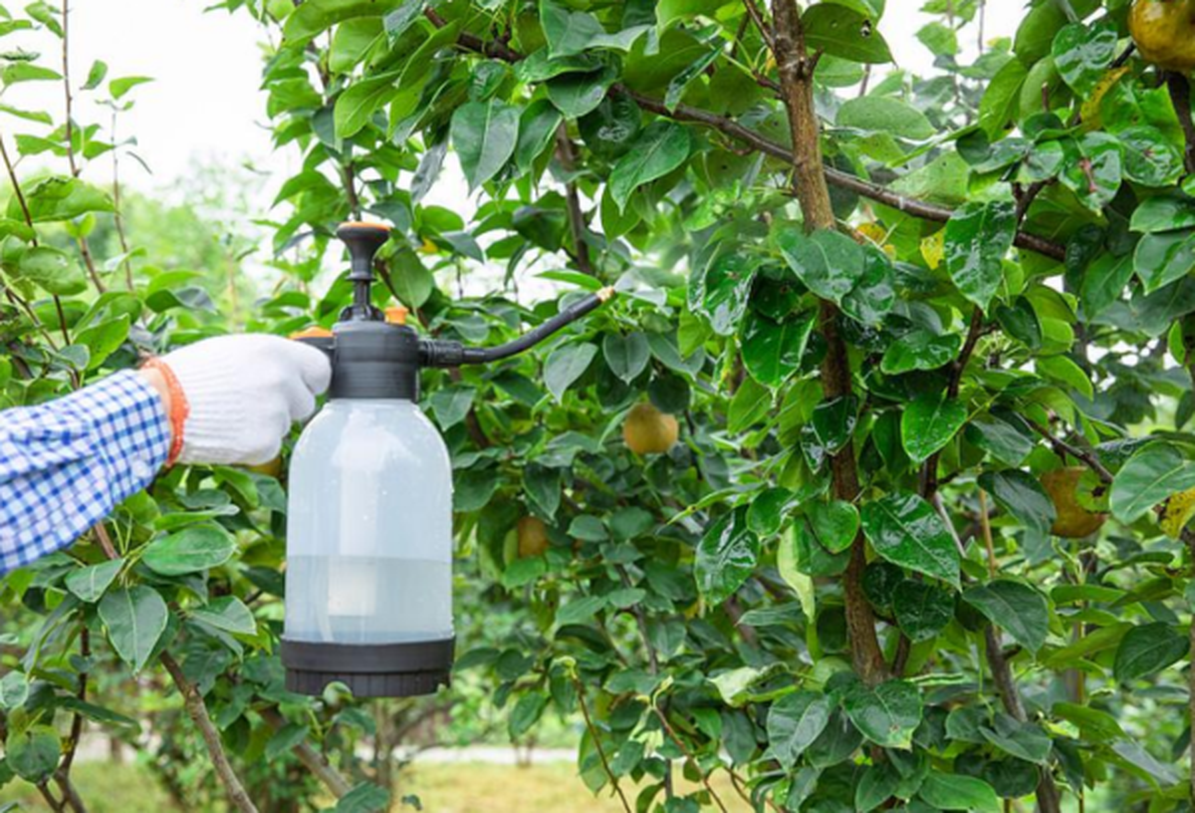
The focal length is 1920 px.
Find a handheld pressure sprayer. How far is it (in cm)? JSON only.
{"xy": [379, 503], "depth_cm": 130.5}
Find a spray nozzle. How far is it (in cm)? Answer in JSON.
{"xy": [510, 347], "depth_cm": 138.4}
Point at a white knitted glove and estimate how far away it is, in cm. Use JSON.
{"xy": [245, 395], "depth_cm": 125.6}
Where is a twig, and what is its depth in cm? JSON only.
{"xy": [765, 148], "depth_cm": 140.4}
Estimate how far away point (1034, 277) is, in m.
1.406
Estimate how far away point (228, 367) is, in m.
1.259
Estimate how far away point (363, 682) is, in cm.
123.0
